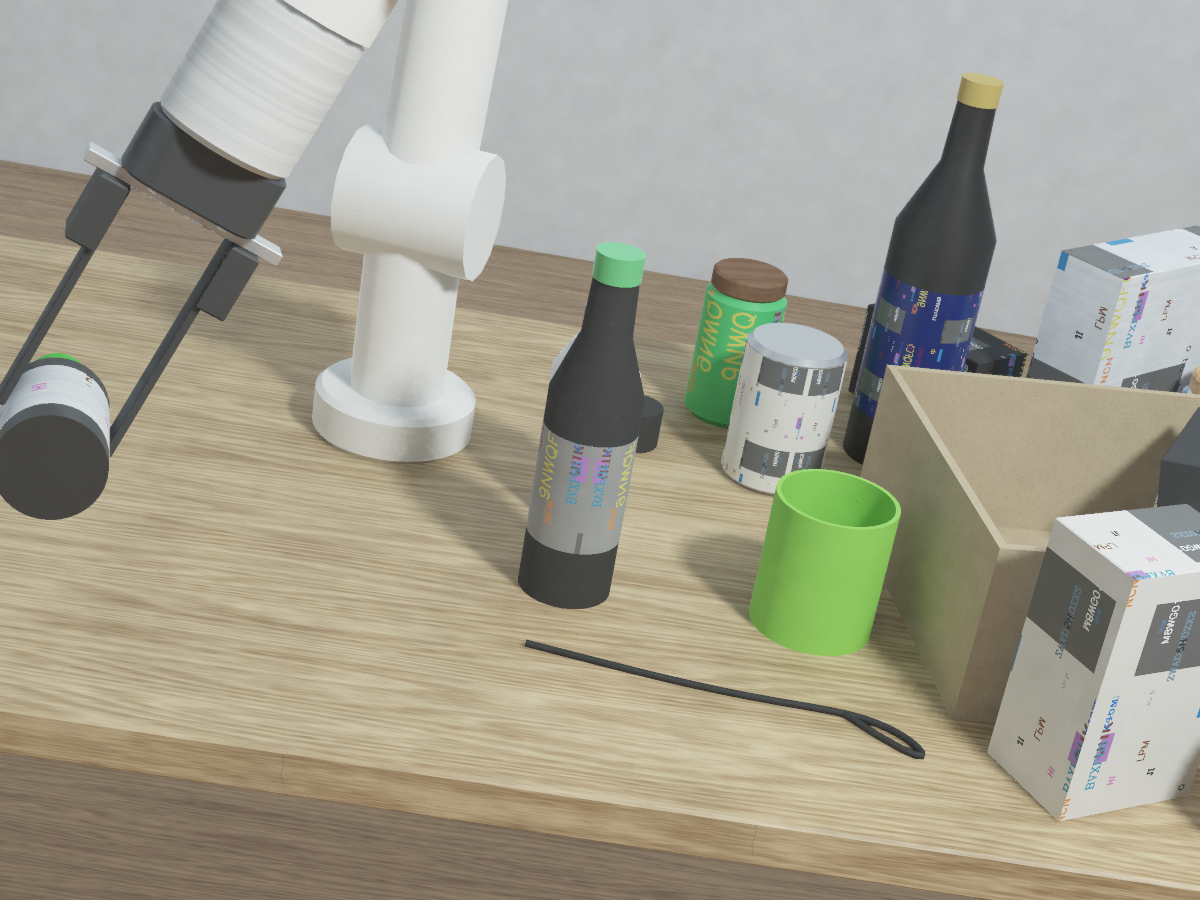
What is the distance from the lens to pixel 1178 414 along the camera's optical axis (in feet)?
4.692

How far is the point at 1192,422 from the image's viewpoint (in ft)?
4.523

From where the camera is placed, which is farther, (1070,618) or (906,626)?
(906,626)

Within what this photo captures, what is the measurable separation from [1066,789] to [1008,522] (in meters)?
0.362

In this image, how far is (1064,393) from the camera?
4.627 ft

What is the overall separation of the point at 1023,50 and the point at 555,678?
243.8cm

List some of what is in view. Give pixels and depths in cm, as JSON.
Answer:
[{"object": "box", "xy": [1108, 666], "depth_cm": 108.4}, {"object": "jar", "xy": [727, 329], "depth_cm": 150.3}]

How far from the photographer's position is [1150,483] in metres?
1.454

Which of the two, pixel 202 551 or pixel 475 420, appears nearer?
pixel 202 551

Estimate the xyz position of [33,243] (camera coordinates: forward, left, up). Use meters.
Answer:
(1.657, 0.472, 0.172)

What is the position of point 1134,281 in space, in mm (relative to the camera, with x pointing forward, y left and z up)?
(1427, -384, 121)

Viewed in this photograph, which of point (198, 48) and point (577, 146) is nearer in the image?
point (198, 48)

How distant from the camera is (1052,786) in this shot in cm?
113.1

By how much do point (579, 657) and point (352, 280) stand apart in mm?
2181

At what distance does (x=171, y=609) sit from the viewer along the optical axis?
118.3 centimetres

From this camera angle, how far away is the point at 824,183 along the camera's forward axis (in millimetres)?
3479

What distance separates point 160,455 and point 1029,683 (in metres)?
0.601

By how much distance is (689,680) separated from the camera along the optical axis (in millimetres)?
1194
